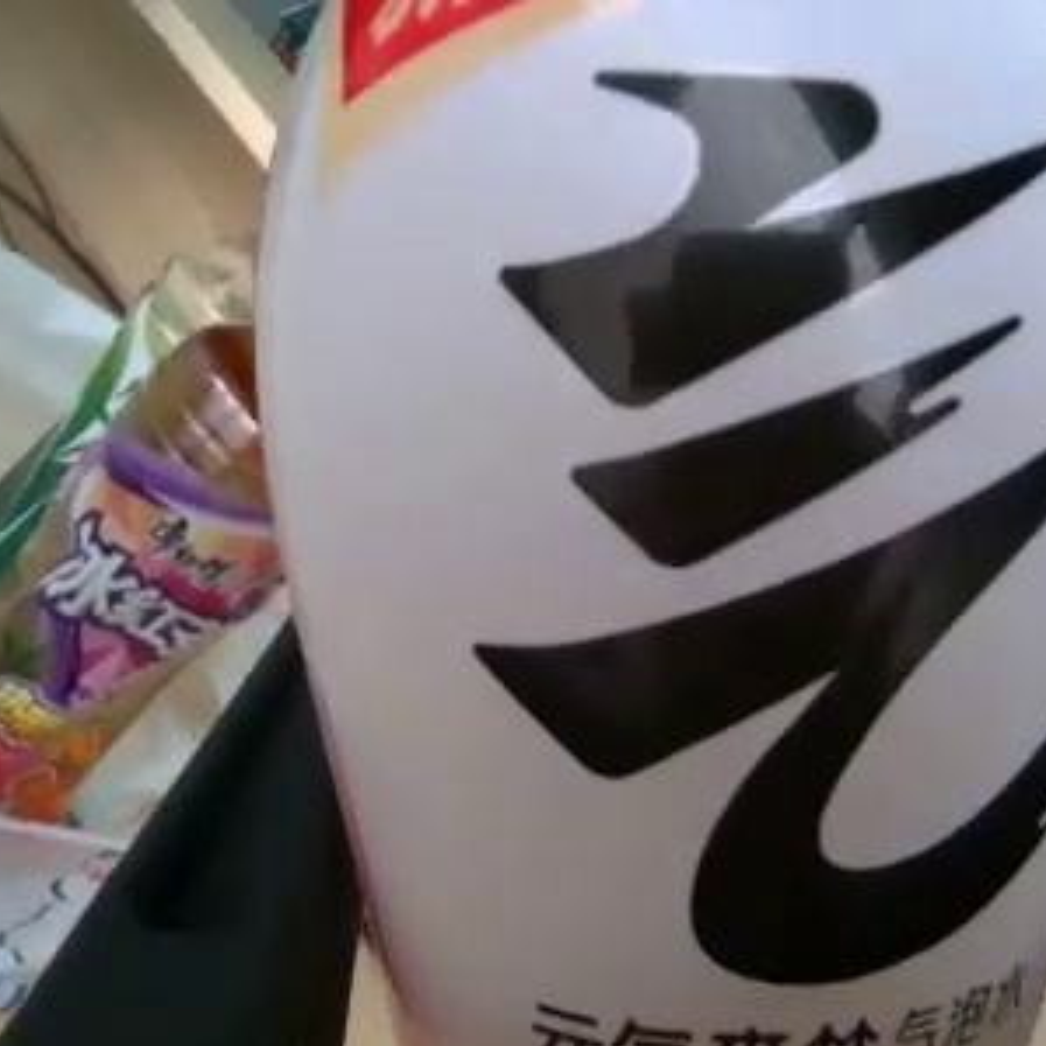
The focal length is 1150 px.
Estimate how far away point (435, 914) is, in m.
0.08
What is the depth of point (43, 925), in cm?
29.0
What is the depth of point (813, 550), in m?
0.06
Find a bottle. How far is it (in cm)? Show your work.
Position in the image: (145, 571)
Endpoints: (35, 532), (184, 659)
Size in pixels = sqrt((184 - 35)**2 + (659 - 532)**2) = 196 px
True size ~ 4.5 cm
Depth = focal length * true size / size in pixels = 1150 * 4.5 / 196 = 26.4 cm
